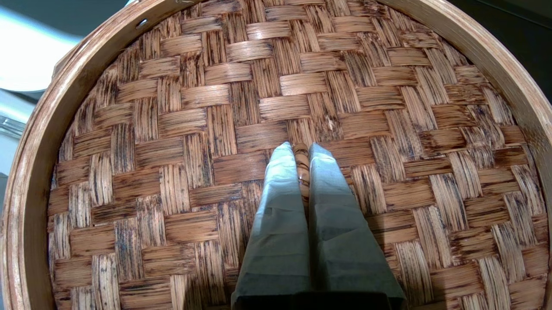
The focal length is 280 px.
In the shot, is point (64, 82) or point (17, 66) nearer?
point (64, 82)

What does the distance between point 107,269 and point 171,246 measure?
0.033 metres

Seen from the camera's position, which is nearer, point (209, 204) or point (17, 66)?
point (209, 204)

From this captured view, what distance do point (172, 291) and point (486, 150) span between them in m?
0.168

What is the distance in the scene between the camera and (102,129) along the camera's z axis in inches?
5.71

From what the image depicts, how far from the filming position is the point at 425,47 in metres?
0.163

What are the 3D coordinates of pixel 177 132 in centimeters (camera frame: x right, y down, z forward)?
(-5.0, -1.2, 13.9)

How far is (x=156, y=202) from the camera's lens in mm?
131

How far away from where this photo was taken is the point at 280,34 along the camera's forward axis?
0.520 ft

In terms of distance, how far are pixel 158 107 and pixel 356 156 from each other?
0.343 feet

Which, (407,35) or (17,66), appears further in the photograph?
(17,66)

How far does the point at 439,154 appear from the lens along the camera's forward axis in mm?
138

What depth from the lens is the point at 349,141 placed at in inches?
5.38

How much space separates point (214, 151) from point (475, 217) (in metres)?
0.129

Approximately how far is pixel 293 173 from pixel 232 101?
0.185 feet

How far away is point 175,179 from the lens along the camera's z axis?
13.3 cm

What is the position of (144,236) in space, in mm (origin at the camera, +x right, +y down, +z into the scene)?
(-62, 37, 128)

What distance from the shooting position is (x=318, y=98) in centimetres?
14.4

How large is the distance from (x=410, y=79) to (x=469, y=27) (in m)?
0.049

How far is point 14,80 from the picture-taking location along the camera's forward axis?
0.409m

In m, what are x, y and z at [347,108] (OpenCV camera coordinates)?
(0.036, -0.024, 0.142)
